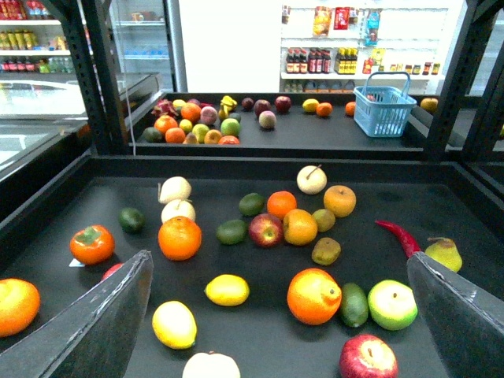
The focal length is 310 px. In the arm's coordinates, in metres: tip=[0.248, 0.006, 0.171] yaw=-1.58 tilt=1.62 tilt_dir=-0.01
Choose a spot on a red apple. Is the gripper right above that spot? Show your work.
Red apple: at (368, 359)
Where the gripper would land: below the picture
Error right in the picture ≈ 0.144 m
Error up in the picture ≈ 0.200 m
Picture right, in the arm's axes = (cos(yaw), sin(yaw)) = (cos(-1.58), sin(-1.58)) = (-0.009, -1.000)
Picture up, in the arm's axes = (-sin(yaw), cos(yaw)) = (1.000, -0.009)
Move = error right × picture right + error up × picture up = 0.144 × (-0.009, -1.000) + 0.200 × (1.000, -0.009) = (0.199, -0.146) m
Target = tip + move = (0.248, 0.006) + (0.199, -0.146) = (0.447, -0.140) m
Length of the move = √(0.199² + (-0.146)²) = 0.247 m
Lined up (within 0.02 m)? 0.247 ≥ 0.02, so no
